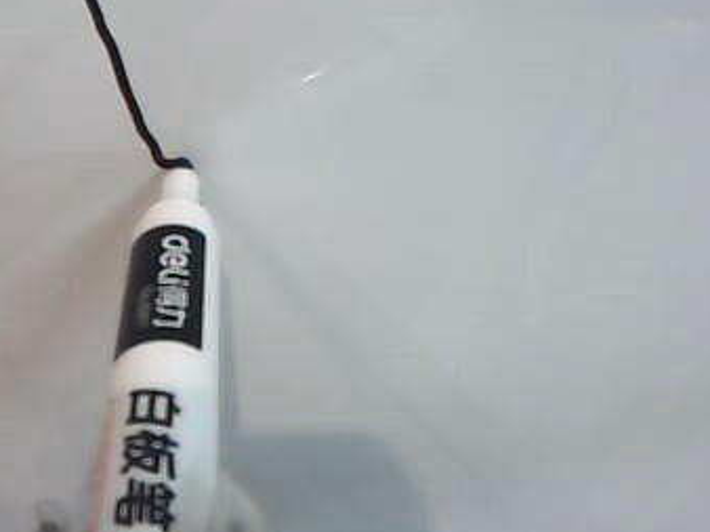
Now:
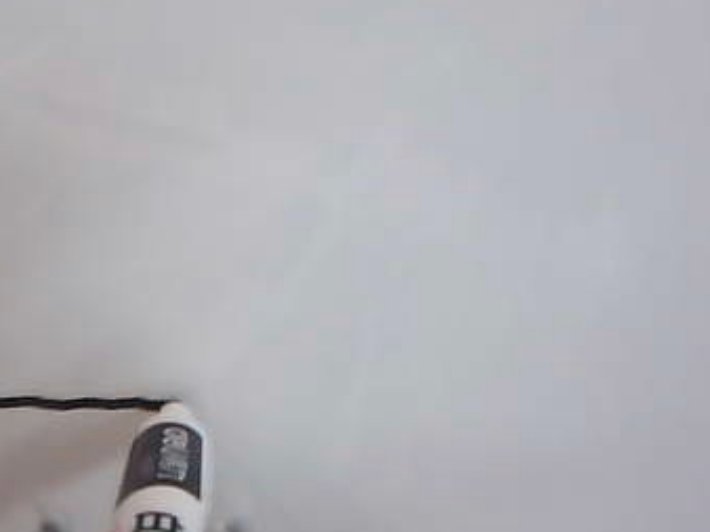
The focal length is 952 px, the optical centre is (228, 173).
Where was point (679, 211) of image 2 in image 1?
out of view
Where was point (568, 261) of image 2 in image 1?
out of view
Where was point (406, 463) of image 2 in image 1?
out of view
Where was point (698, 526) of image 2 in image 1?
out of view
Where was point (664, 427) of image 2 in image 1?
out of view
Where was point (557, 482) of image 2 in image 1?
out of view
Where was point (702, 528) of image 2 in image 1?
out of view
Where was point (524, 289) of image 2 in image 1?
out of view
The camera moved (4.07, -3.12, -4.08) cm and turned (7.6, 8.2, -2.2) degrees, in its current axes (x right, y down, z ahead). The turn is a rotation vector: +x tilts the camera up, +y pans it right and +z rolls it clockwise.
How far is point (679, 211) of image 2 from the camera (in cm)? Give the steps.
In image 1: out of view, so can't triangulate
Depth by eye ≈ 15.2 cm
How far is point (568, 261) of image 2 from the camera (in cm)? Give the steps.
In image 1: out of view, so can't triangulate
Depth by eye ≈ 15.8 cm
